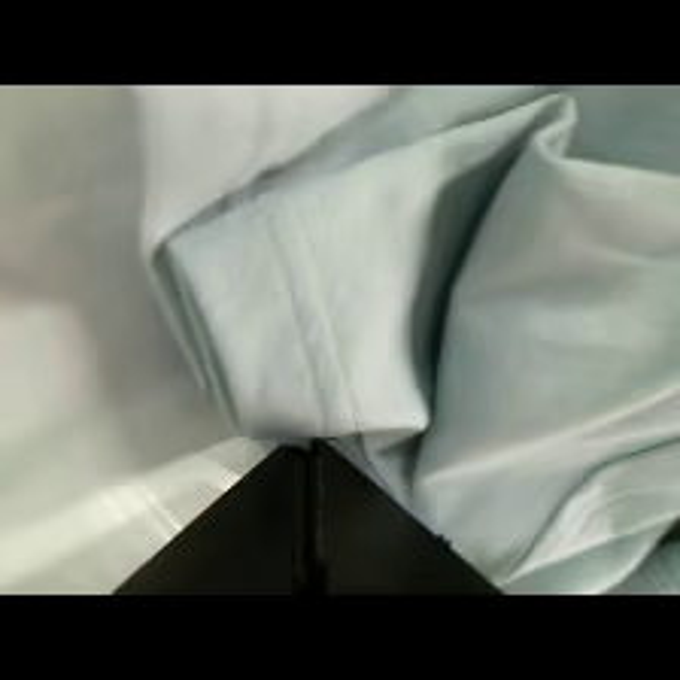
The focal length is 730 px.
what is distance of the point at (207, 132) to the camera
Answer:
4.7 in
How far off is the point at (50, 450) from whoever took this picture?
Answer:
5.2 in
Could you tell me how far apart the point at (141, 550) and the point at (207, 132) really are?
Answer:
3.6 in
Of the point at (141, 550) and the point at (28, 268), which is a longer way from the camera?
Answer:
The point at (141, 550)
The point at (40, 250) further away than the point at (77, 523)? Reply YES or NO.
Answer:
NO
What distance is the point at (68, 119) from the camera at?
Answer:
4.1 in
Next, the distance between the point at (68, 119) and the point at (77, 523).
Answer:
3.1 in
